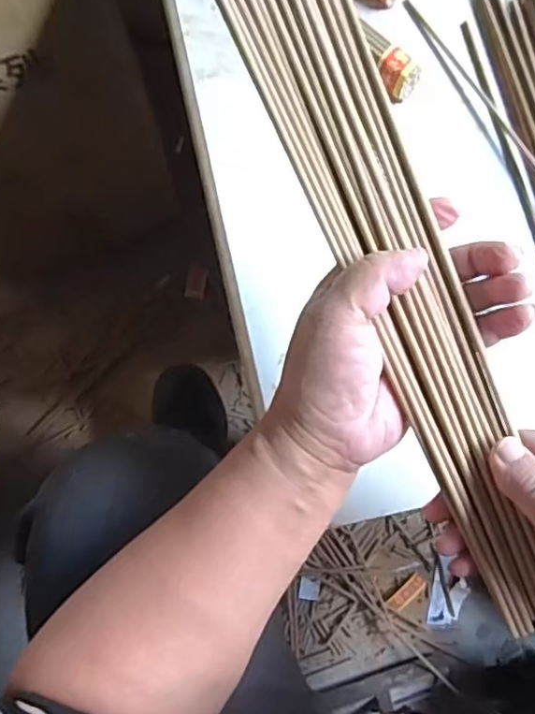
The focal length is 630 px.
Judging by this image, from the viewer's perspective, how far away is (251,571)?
287 mm

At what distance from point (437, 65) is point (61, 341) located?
1.960 feet

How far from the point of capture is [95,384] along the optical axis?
2.728ft

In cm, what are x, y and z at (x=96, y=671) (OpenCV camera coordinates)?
(-7.4, 14.1, 27.0)

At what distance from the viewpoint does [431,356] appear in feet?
0.94

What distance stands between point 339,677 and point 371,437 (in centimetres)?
56.7

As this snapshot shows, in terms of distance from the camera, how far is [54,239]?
870mm

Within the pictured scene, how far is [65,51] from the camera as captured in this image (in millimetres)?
743

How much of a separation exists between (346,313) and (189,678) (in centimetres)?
18.0

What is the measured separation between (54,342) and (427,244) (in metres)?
0.67

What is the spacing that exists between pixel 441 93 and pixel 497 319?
0.22 metres

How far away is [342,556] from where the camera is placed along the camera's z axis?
0.76 metres

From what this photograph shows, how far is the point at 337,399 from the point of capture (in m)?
0.27

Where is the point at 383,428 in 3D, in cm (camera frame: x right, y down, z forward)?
(5.6, 3.5, 28.5)

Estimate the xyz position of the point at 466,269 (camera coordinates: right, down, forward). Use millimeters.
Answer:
(95, -38, 293)

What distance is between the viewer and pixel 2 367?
2.851 ft

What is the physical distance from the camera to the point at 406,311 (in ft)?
0.94
